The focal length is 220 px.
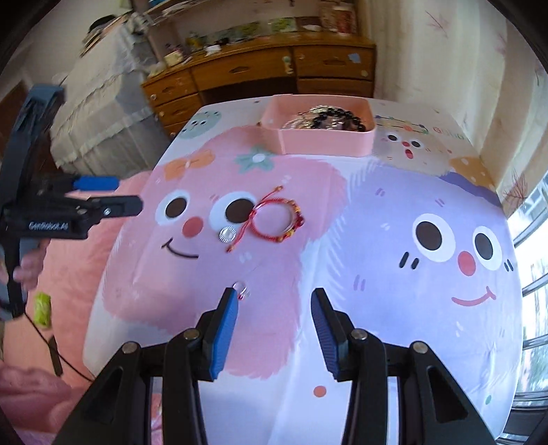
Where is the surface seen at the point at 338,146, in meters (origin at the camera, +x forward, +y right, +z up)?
(0.288, 0.093, 0.113)

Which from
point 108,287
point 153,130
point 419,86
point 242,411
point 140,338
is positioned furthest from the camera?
point 153,130

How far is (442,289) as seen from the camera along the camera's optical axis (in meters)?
0.174

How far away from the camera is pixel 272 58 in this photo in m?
0.719

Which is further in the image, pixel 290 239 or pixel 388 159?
pixel 388 159

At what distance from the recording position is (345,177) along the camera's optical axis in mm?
280

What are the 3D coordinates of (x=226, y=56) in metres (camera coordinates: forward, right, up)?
(0.725, -0.208, 0.747)

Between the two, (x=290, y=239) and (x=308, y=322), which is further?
(x=290, y=239)

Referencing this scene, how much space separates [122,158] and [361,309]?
166.2 centimetres

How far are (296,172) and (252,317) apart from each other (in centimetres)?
20.2

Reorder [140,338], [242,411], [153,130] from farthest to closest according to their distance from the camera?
1. [153,130]
2. [140,338]
3. [242,411]

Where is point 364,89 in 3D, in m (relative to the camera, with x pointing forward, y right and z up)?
(0.753, 0.396, 0.600)

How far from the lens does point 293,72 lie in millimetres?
765

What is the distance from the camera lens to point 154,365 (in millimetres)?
59

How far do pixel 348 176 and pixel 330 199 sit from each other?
51mm

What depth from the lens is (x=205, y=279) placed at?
0.235 meters

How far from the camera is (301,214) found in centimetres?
26.0

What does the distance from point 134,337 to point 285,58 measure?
1.014 m

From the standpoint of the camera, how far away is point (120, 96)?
0.826 meters

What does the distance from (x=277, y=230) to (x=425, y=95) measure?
1.624 ft

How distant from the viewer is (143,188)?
362mm

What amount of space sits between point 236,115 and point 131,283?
1.288 ft
